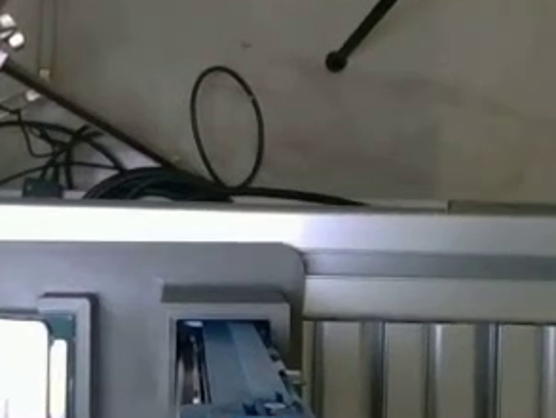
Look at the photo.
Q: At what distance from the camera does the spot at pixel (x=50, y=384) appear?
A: 23.4 centimeters
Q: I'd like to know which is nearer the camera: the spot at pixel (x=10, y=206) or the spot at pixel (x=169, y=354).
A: the spot at pixel (x=169, y=354)
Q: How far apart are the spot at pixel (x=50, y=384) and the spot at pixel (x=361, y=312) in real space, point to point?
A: 10.7 centimeters
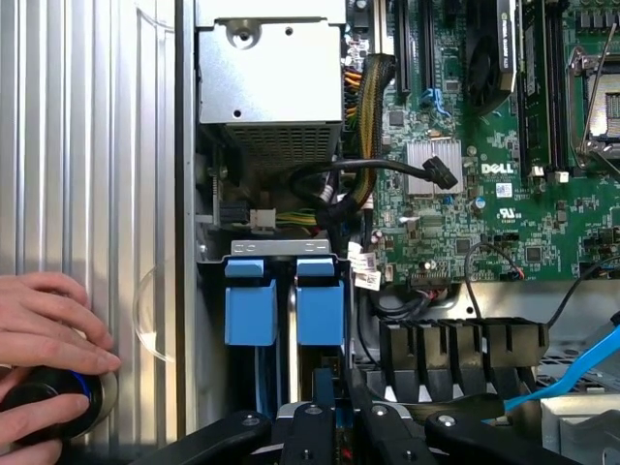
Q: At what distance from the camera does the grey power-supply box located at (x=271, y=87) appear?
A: 16.8 centimeters
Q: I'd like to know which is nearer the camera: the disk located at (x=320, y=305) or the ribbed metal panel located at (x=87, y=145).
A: the disk
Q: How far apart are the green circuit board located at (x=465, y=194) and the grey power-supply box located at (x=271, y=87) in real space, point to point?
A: 21.1 centimeters
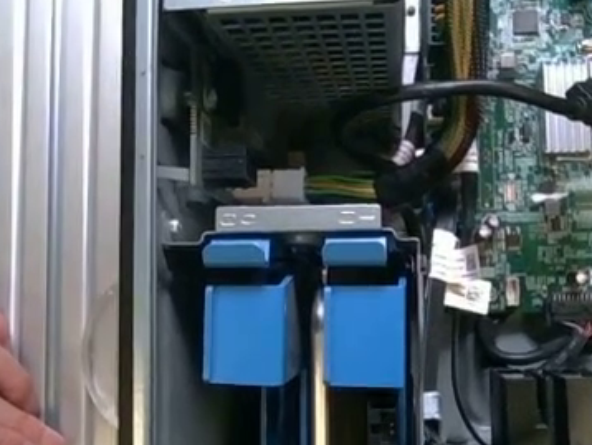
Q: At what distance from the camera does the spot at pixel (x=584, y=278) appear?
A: 29.0 centimeters
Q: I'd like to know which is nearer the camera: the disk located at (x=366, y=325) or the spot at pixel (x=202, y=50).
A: the disk located at (x=366, y=325)
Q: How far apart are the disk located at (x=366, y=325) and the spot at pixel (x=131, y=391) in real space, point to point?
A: 6.2 centimeters
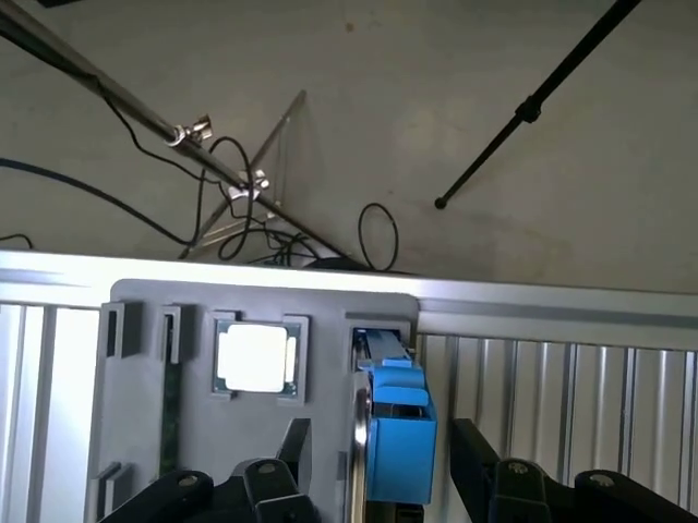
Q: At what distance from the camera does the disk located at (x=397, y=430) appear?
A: 13.0 centimeters
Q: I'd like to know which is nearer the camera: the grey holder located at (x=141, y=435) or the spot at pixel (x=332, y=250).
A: the grey holder located at (x=141, y=435)
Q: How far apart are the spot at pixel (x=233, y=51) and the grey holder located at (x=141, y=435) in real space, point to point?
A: 111.1 centimeters
